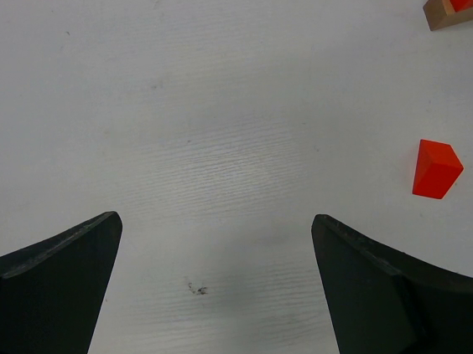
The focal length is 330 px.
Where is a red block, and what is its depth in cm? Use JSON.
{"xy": [439, 167], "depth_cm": 25.4}
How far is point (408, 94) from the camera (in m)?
0.282
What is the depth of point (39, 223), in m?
0.293
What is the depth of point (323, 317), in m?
0.271
